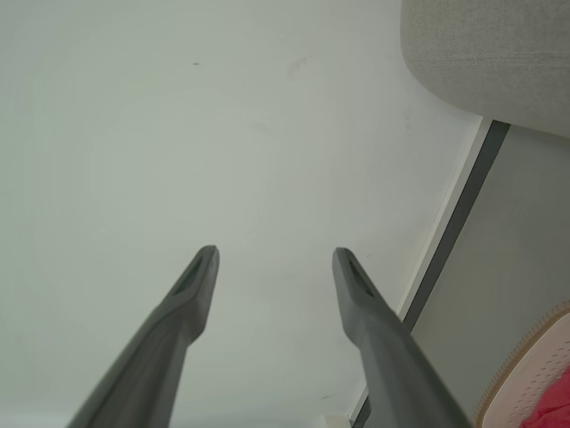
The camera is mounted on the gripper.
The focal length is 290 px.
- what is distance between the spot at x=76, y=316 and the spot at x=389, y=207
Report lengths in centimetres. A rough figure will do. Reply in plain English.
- Straight-line distance, the spot at x=76, y=316 to the spot at x=389, y=207: 77 centimetres.
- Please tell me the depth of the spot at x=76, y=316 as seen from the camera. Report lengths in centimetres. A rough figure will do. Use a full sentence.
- The camera is separated from the spot at x=76, y=316 by 66 centimetres.
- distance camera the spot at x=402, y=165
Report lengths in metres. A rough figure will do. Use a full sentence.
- The camera sees the spot at x=402, y=165 at a depth of 0.59 metres.
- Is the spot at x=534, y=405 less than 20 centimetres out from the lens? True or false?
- false
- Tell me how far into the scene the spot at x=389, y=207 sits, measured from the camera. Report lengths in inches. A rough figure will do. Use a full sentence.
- The distance between the lens and the spot at x=389, y=207 is 25 inches.
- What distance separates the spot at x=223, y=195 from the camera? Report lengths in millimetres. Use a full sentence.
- The estimated depth of the spot at x=223, y=195 from the camera is 573 millimetres.
